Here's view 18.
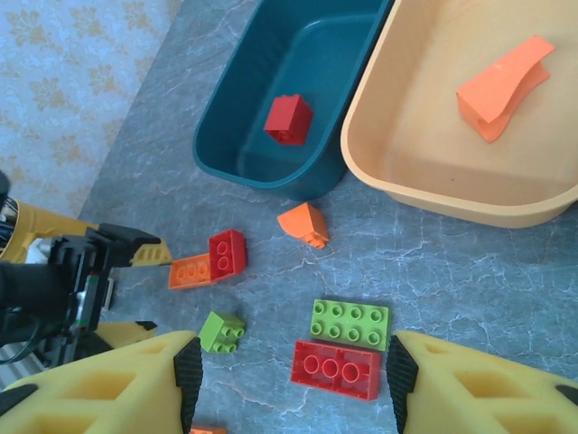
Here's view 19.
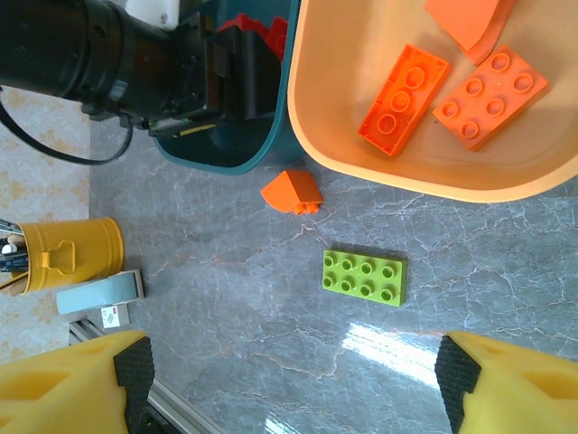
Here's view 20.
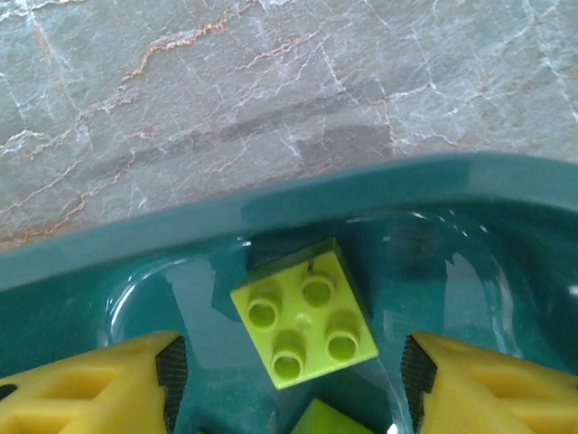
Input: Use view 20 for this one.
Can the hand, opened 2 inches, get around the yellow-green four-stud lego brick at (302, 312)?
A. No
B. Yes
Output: B.
